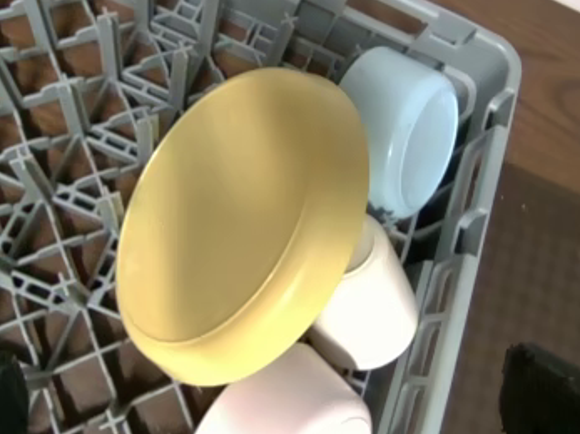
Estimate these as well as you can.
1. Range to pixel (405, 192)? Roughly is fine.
0.35 m
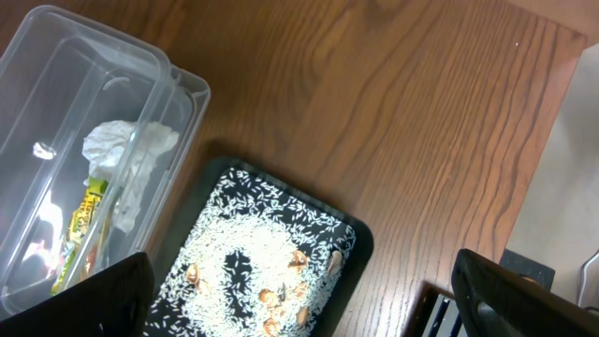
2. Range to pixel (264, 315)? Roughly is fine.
0.32 m
